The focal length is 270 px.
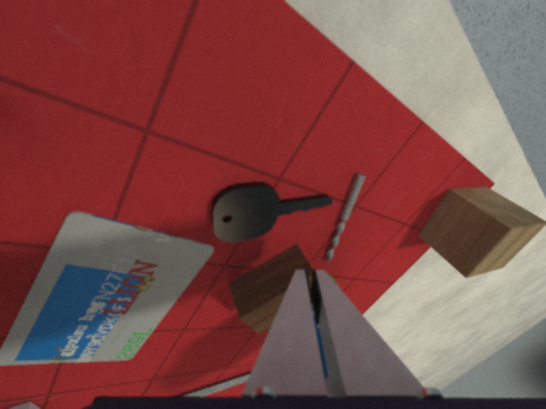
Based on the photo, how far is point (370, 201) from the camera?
5.55 inches

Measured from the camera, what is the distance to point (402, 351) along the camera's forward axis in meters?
0.38

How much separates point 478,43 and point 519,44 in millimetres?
240

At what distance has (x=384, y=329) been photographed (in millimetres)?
288

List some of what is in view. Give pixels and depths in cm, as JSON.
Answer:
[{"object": "key", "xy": [255, 210], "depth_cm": 10.9}, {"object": "block", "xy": [267, 288], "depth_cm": 12.8}, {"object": "card", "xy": [101, 292], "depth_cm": 10.9}]

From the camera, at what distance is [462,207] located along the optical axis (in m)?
0.15

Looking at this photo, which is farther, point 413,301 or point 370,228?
point 413,301

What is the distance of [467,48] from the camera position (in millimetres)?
108

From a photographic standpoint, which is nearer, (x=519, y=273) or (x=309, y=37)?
(x=309, y=37)

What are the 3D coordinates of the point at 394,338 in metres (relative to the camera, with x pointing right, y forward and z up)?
(0.146, 0.326, -0.161)

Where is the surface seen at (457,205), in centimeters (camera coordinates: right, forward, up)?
(10.7, 15.8, -0.1)

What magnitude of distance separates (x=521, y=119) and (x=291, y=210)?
5.917ft

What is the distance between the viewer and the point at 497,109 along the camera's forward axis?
0.452ft

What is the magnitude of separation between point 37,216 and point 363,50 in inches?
4.60

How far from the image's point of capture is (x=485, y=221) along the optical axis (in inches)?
5.72

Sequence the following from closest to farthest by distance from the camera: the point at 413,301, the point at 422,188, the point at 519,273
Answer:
the point at 422,188 → the point at 413,301 → the point at 519,273

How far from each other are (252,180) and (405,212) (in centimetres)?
10.4

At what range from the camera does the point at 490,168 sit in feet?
0.56
